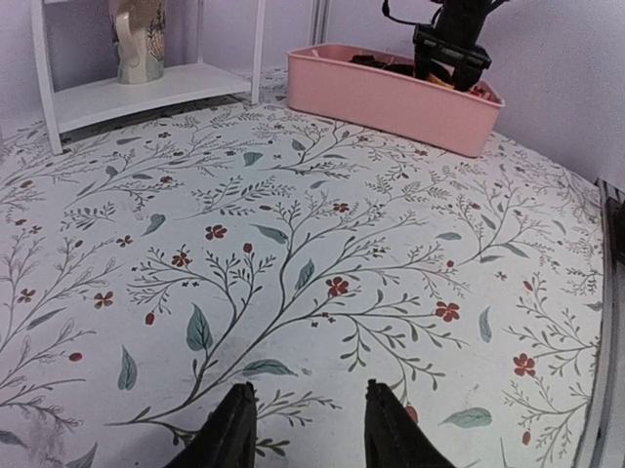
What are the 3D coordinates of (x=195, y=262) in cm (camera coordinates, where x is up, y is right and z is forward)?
(-2.2, -7.4, 20.9)

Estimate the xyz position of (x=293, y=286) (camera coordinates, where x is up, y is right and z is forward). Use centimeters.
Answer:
(-3.5, -1.0, 20.3)

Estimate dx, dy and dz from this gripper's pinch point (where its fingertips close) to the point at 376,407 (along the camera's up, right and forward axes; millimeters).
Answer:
(4, 18, -15)

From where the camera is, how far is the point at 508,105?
1.788ft

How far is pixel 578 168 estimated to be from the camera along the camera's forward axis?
0.49 metres

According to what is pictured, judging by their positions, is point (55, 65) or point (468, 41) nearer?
point (468, 41)

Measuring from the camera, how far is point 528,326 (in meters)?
0.19

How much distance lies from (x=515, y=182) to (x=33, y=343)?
0.50 metres

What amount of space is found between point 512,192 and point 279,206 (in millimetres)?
276

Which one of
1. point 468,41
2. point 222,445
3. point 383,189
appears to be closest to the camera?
point 222,445

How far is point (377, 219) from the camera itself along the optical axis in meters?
0.27

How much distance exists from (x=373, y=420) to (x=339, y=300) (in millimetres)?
116

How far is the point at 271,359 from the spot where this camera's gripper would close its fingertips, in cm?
7.2

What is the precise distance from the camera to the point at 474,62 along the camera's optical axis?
0.35 meters

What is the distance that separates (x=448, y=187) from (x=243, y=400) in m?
0.31

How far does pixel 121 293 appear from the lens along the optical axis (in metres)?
0.18

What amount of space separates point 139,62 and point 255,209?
33.8 cm

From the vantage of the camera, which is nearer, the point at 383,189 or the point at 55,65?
the point at 383,189

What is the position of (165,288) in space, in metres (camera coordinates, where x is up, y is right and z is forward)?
(-0.036, -0.088, 0.189)

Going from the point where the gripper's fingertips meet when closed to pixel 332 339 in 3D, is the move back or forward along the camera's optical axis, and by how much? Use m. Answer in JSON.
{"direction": "forward", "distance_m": 0.081}

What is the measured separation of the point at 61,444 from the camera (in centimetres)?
10.3

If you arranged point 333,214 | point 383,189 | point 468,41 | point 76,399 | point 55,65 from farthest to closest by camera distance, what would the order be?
point 55,65
point 468,41
point 383,189
point 333,214
point 76,399

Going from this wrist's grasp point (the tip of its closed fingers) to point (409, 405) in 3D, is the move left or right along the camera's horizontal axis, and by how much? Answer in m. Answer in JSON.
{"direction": "right", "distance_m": 0.050}

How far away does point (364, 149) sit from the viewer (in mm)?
376

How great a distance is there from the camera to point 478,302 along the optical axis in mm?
205

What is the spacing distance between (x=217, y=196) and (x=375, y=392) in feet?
0.73

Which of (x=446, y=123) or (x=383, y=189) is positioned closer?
(x=383, y=189)
